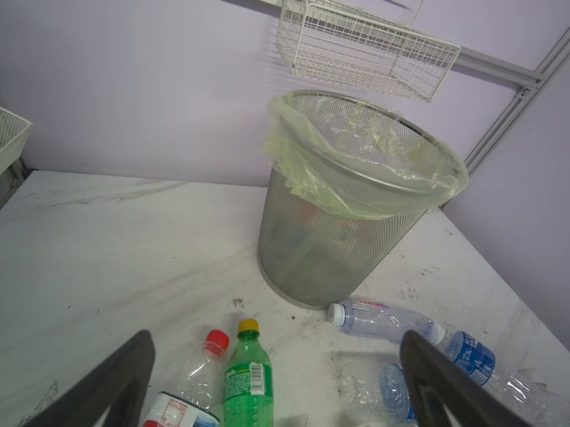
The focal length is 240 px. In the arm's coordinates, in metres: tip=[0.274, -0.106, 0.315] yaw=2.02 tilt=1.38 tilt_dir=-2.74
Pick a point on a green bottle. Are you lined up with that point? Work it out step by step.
Green bottle: at (248, 391)
Going straight down, the gripper lands: below the image
Offset right in the image ≈ 0.025 m
Offset up in the image ≈ 0.059 m
Image right, in the arm's axes = (cos(yaw), sin(yaw)) = (cos(2.02), sin(2.02)) = (-0.434, 0.901)
Image up, in the arm's axes = (-sin(yaw), cos(yaw)) = (-0.901, -0.434)
Move = offset right · image right + offset up · image up = 0.025 · (-0.434, 0.901) + 0.059 · (-0.901, -0.434) = (-0.064, -0.003) m
Goal = tip + move = (0.274, -0.106) + (-0.064, -0.003) = (0.210, -0.109) m
Length of the move = √((-0.064)² + (-0.003)²) = 0.064 m
Lined up (within 0.02 m)? 0.064 ≥ 0.02, so no
